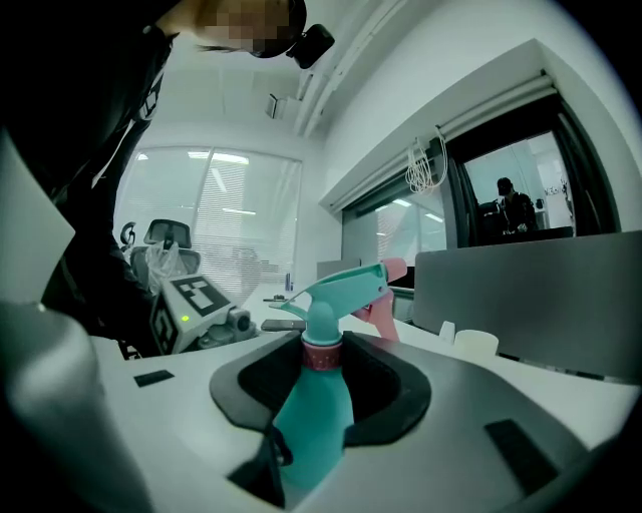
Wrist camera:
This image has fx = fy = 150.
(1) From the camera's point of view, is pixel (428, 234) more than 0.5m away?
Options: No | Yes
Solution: Yes
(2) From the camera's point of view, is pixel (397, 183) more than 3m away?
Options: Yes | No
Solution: No
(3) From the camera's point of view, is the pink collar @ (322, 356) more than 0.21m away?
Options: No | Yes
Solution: No
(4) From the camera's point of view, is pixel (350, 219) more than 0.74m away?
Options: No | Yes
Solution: Yes
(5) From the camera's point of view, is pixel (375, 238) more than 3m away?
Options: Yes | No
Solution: No
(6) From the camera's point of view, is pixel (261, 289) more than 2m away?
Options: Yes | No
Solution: No
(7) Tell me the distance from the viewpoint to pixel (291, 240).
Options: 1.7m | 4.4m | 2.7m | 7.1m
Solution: 1.7m
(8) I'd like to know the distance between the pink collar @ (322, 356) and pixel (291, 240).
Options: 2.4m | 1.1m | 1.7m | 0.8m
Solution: 1.7m
